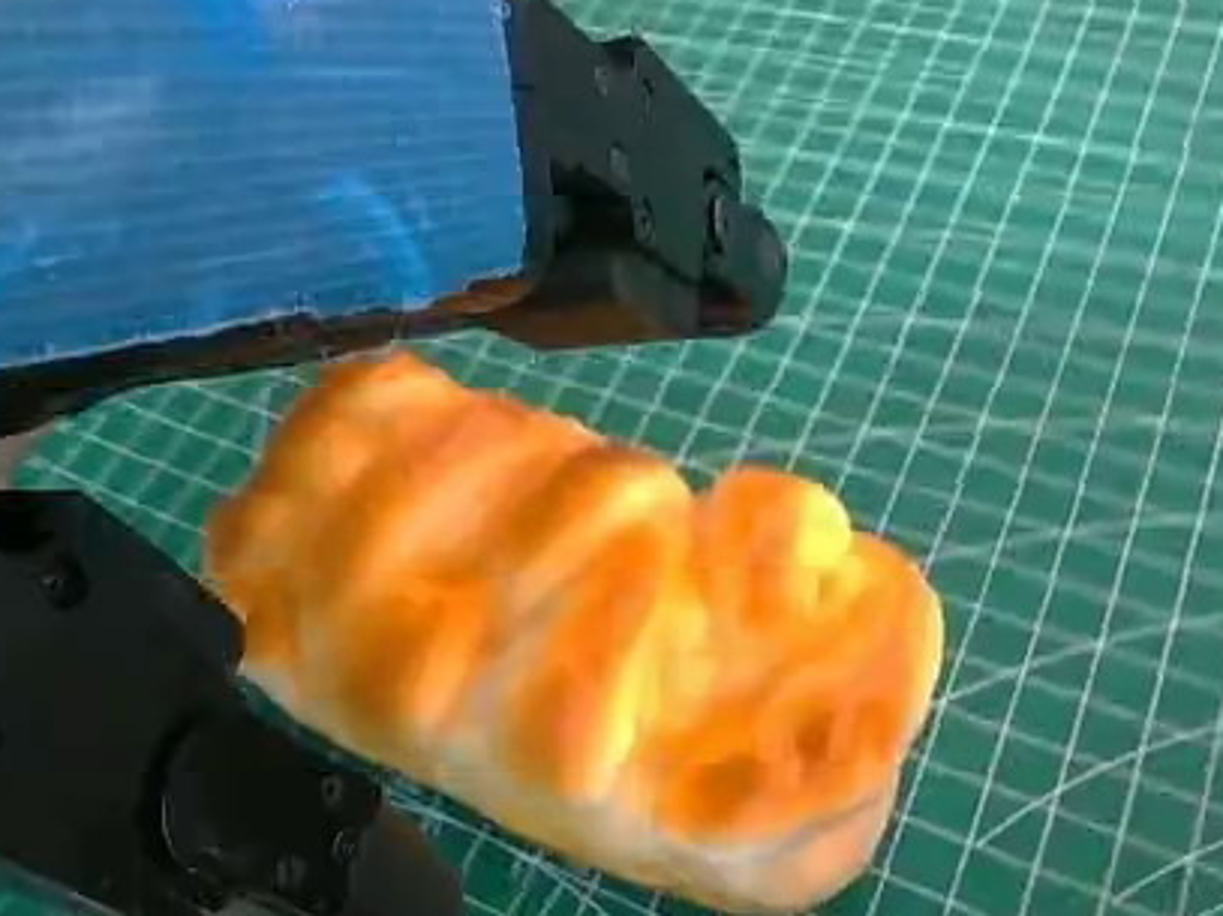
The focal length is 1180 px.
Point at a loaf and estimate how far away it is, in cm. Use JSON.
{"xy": [581, 635], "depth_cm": 15.4}
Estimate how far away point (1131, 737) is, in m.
0.18
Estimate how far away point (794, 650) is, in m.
0.16
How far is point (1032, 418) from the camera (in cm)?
21.1
